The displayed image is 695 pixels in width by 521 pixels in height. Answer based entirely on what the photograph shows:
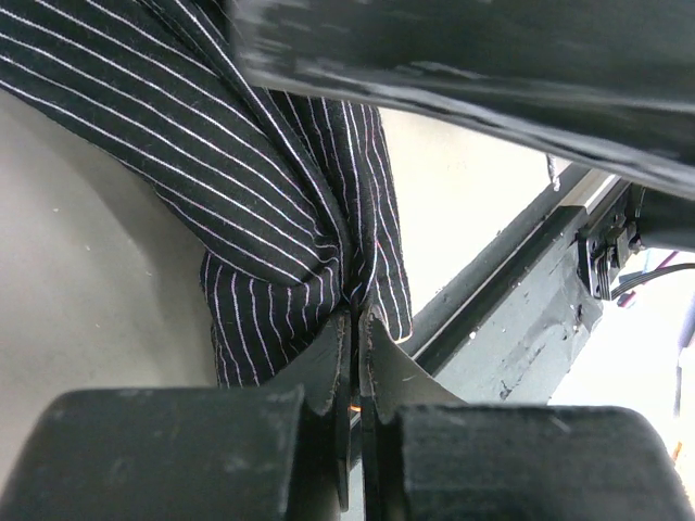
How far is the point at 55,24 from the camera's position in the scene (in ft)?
0.302

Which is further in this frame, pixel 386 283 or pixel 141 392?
pixel 386 283

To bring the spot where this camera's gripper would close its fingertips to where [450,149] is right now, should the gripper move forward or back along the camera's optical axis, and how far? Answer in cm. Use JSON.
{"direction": "forward", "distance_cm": 5.2}

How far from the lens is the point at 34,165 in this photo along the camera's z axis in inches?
3.99

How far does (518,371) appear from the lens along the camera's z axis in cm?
28.1

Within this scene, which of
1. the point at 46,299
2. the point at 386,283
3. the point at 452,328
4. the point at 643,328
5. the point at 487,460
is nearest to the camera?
the point at 487,460

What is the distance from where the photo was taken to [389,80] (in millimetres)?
58

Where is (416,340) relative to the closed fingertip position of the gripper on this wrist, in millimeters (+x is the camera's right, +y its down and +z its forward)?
(33, 23, 77)

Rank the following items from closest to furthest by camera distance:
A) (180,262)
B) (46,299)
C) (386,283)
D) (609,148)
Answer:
(609,148) < (46,299) < (180,262) < (386,283)

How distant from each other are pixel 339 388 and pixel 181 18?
94 mm

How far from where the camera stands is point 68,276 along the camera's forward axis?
0.110 meters

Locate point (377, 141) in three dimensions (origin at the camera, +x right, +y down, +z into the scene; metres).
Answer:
(0.008, -0.040, 0.143)

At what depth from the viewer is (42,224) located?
104 millimetres

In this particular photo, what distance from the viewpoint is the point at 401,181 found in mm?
183

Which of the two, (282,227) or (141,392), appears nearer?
(141,392)

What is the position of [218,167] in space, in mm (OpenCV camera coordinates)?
(-34, -24, 109)

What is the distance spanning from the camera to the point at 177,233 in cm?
12.6

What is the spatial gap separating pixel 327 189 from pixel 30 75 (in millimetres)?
76

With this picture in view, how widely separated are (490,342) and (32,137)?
0.235 metres

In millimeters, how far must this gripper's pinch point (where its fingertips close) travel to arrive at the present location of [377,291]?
12

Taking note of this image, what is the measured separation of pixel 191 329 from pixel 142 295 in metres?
0.019

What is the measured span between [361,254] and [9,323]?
0.096 meters

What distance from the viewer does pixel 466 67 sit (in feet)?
0.177

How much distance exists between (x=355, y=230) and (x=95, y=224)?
0.242 ft

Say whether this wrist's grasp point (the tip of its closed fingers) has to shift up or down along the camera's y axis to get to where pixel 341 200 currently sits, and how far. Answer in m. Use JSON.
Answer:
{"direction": "up", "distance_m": 0.039}

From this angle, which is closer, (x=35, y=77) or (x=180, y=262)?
(x=35, y=77)

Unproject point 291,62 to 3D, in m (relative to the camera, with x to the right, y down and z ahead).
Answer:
(-0.009, -0.029, 0.061)
